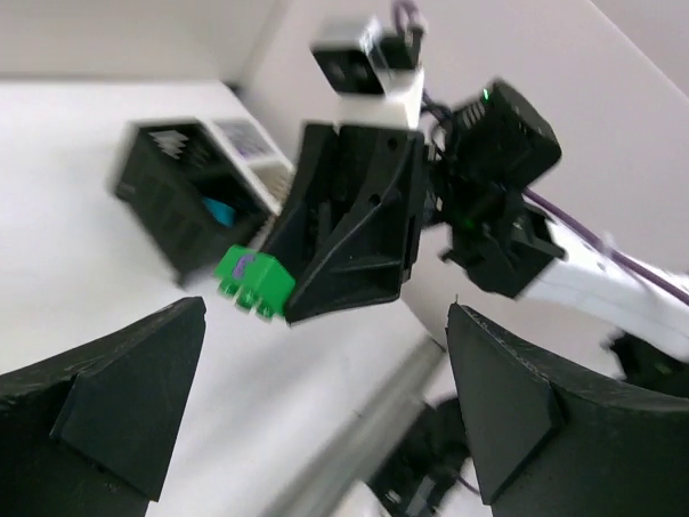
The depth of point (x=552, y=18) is 64.6cm.
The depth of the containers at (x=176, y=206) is 56.5cm.
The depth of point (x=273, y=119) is 100.2cm.
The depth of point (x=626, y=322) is 39.7cm.
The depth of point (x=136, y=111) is 77.0cm.
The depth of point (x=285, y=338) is 67.5cm.
